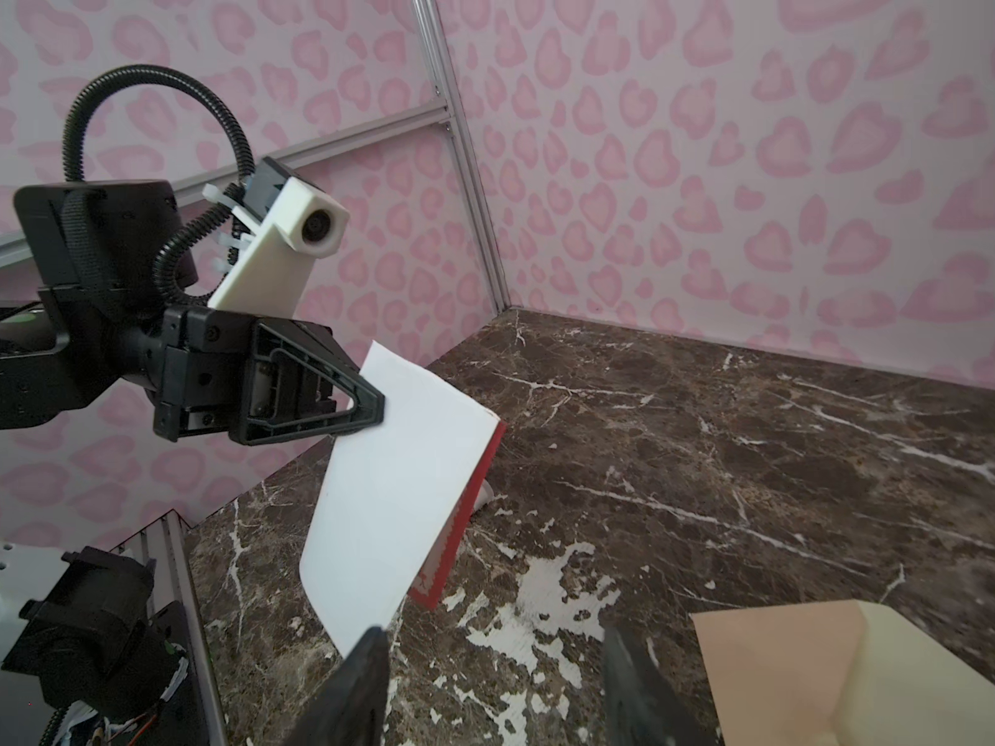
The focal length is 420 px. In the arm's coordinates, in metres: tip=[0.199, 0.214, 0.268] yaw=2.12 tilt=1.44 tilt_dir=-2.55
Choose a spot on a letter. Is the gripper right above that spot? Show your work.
Letter: pixel (390, 492)
Going straight down, the gripper lands: below the picture
Error right in the picture ≈ -0.067 m
Error up in the picture ≈ 0.092 m
Picture right, in the arm's axes = (cos(yaw), sin(yaw)) = (cos(2.12), sin(2.12)) = (-0.522, 0.853)
Picture up, in the arm's axes = (-sin(yaw), cos(yaw)) = (-0.853, -0.522)
Move = error right × picture right + error up × picture up = -0.067 × (-0.522, 0.853) + 0.092 × (-0.853, -0.522) = (-0.044, -0.105) m
Goal = tip + move = (0.199, 0.214) + (-0.044, -0.105) = (0.155, 0.109) m
Length of the move = √((-0.044)² + (-0.105)²) = 0.114 m
Lined up (within 0.02 m)? 0.114 ≥ 0.02, so no
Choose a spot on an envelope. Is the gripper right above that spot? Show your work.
Envelope: pixel (804, 678)
Going straight down, the gripper lands: below the picture
Error right in the picture ≈ 0.137 m
Error up in the picture ≈ 0.069 m
Picture right, in the arm's axes = (cos(yaw), sin(yaw)) = (cos(2.12), sin(2.12)) = (-0.522, 0.853)
Picture up, in the arm's axes = (-sin(yaw), cos(yaw)) = (-0.853, -0.522)
Move = error right × picture right + error up × picture up = 0.137 × (-0.522, 0.853) + 0.069 × (-0.853, -0.522) = (-0.130, 0.081) m
Goal = tip + move = (0.199, 0.214) + (-0.130, 0.081) = (0.069, 0.295) m
Length of the move = √((-0.130)² + 0.081²) = 0.153 m
Lined up (within 0.02 m)? 0.153 ≥ 0.02, so no
